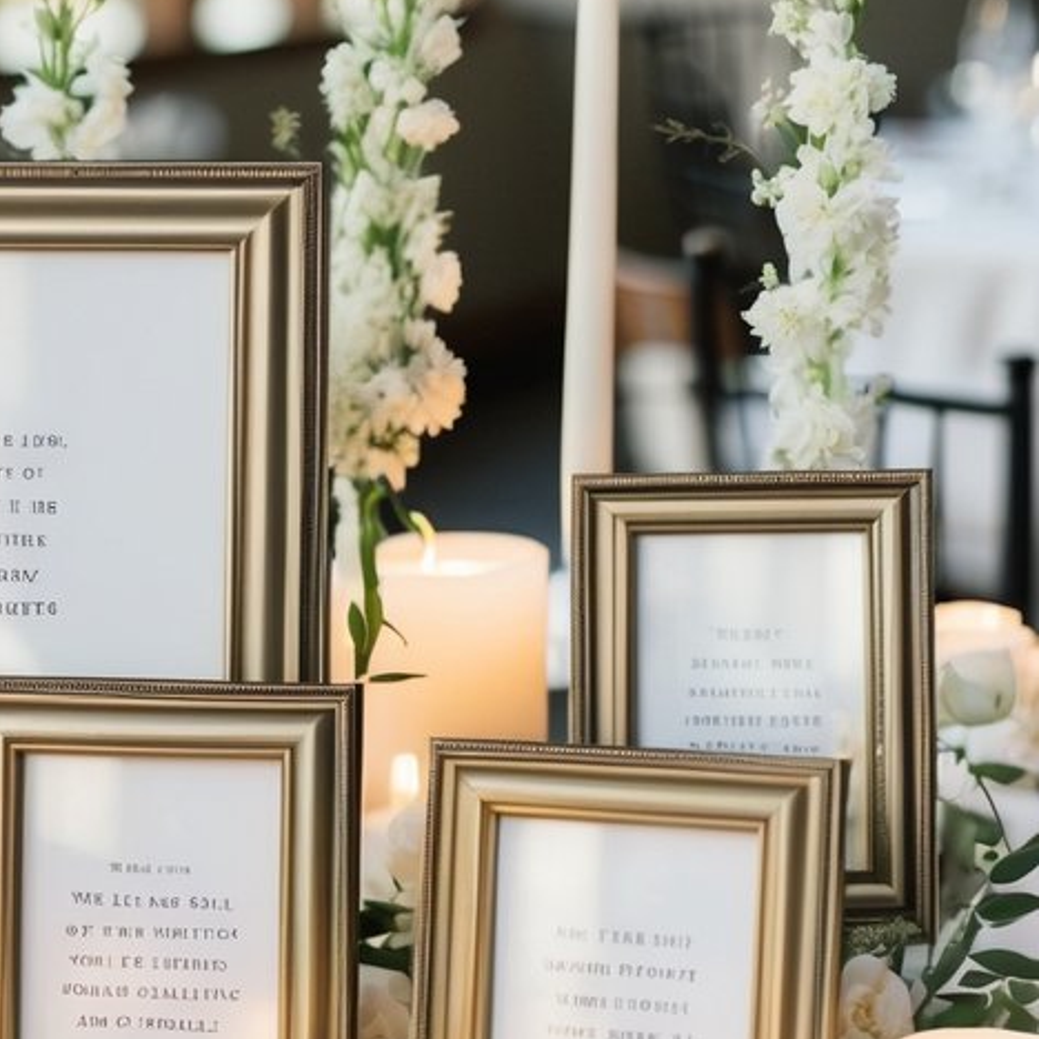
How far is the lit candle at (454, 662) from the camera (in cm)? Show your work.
Opposite edges: (400, 535), (400, 809)
Real span ~ 13.0 cm
Span in pixels = 809 - 535 = 274 px
Focal length ~ 3030 px
Distance from the camera = focal length * real span / span in pixels = 3030 * 13.0 / 274 = 143.8 cm
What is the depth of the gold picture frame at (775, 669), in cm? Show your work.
Opposite edges: (850, 470), (850, 934)
Real span ~ 19.3 cm
Span in pixels = 934 - 470 = 464 px
Distance from the camera = focal length * real span / span in pixels = 3030 * 19.3 / 464 = 126.0 cm
